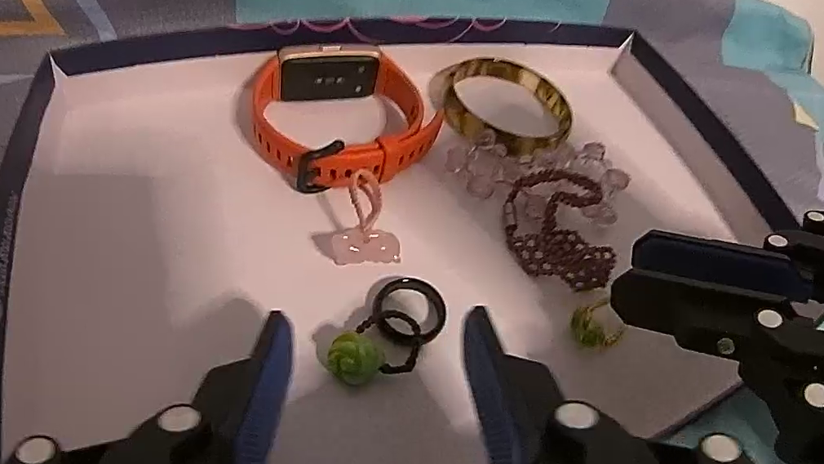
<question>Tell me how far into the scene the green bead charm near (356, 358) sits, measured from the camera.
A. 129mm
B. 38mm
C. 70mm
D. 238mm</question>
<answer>A</answer>
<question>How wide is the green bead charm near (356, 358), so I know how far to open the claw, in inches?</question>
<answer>0.6in</answer>
